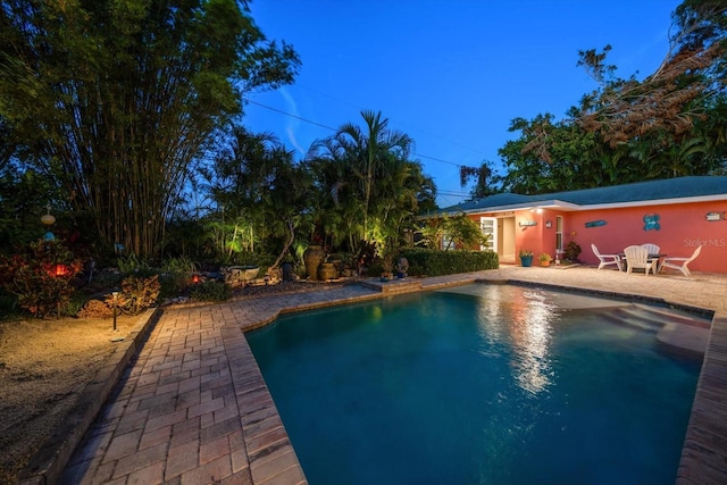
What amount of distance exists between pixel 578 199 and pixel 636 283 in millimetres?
5434

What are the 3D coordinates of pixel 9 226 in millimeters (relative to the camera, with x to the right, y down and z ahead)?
(-5711, -257, 4637)

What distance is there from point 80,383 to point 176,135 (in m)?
5.46

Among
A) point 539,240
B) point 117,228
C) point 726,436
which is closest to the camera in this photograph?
point 726,436

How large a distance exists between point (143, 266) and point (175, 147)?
2798mm

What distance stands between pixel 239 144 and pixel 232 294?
4.12 m

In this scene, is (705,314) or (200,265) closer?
(705,314)

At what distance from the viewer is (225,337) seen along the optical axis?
3930 millimetres

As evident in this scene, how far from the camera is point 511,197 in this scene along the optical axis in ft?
42.4

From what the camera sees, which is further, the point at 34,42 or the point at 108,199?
the point at 108,199

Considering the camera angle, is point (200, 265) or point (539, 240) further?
point (539, 240)

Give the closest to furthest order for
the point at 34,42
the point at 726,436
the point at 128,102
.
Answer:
1. the point at 726,436
2. the point at 34,42
3. the point at 128,102

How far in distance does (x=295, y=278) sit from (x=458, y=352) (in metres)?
5.09

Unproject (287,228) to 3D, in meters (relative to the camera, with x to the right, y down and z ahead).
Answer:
(-2.18, -0.39, 8.30)

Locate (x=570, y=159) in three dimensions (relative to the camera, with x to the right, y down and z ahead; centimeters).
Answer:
(1236, -494, 1712)

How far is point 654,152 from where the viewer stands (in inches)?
603

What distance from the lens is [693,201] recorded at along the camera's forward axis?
8.78 metres

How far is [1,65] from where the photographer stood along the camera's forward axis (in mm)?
3318

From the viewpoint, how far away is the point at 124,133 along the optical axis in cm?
584

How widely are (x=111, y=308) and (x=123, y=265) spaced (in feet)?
7.39

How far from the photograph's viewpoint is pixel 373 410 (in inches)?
116

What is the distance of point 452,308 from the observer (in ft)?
20.6

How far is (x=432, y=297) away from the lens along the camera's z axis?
7164 mm
